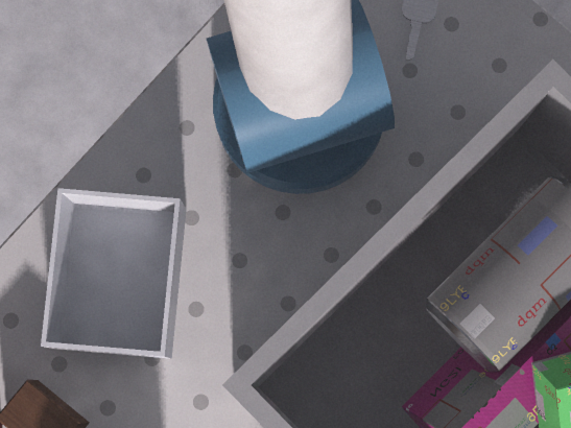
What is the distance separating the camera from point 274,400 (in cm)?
114.3

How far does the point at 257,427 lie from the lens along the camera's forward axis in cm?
114.4

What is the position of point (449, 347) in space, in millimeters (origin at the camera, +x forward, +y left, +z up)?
(1146, -122, -99)

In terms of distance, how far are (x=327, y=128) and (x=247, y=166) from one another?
0.06 m

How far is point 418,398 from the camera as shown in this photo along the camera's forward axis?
1.06 meters

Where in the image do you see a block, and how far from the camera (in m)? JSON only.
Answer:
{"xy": [42, 420], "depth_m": 1.099}

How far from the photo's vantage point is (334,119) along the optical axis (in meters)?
1.04

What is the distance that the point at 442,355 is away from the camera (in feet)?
3.76

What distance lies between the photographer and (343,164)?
3.711 feet

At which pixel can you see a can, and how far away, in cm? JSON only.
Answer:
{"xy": [524, 272], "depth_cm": 97.1}

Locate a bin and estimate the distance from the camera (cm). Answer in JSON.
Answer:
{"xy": [114, 274], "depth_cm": 115.5}

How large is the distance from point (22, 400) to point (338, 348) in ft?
0.76

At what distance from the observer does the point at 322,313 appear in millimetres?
983

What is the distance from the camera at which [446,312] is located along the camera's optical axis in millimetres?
977

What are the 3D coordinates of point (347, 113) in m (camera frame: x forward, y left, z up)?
(1.035, -0.041, 0.068)

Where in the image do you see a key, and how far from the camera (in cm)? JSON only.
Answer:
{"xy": [418, 13], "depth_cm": 117.6}
